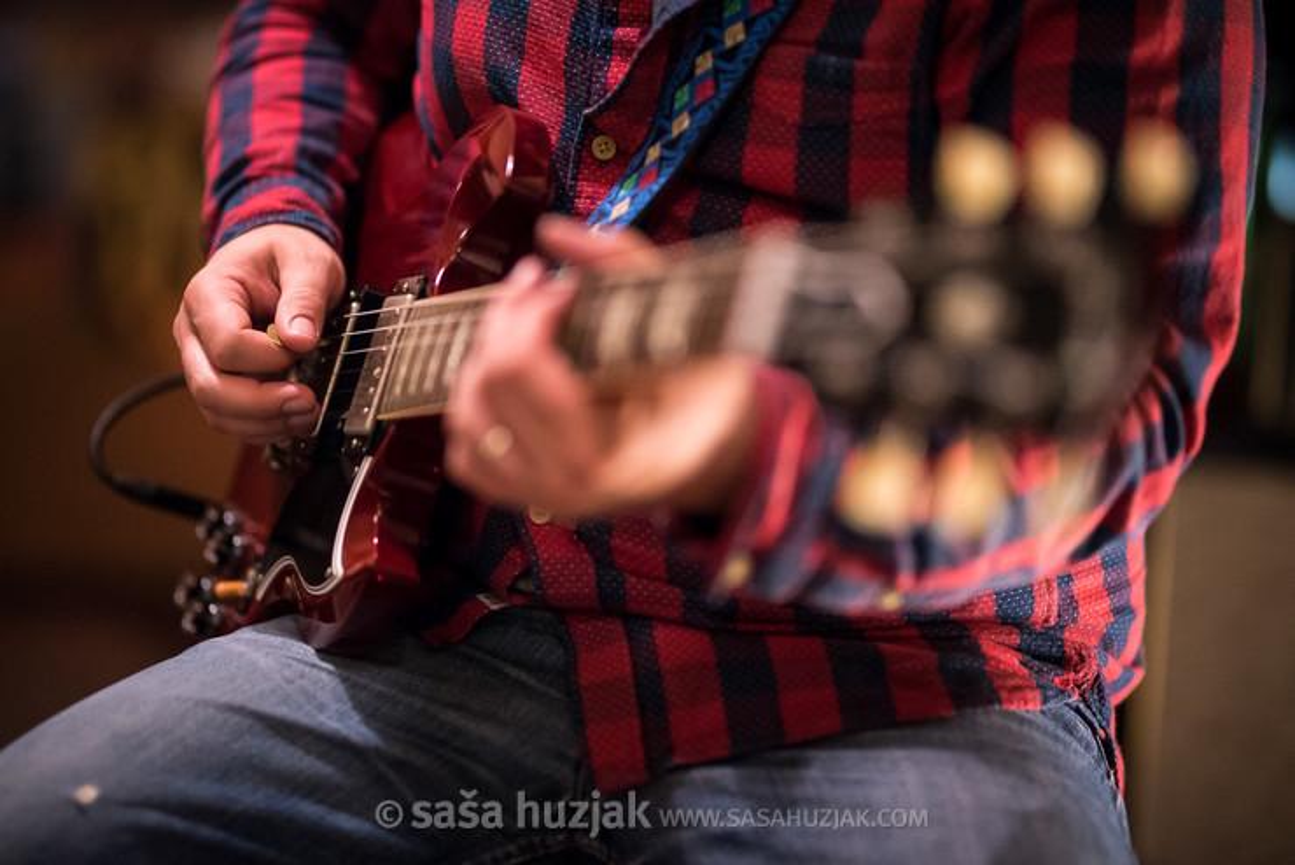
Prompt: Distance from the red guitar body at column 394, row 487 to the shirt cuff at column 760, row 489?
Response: 13.3 inches.

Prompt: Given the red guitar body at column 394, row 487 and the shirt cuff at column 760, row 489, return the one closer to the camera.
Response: The shirt cuff.

